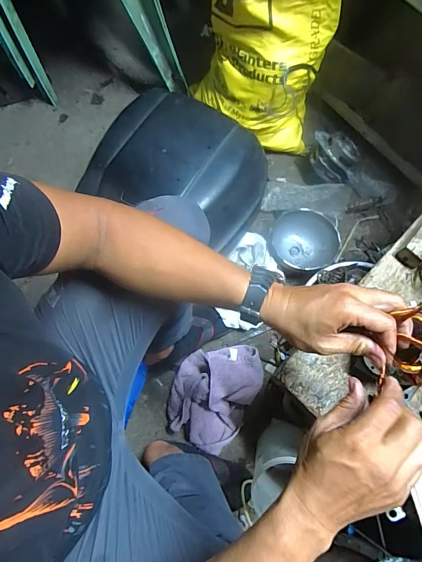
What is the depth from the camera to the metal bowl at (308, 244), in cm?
93.2
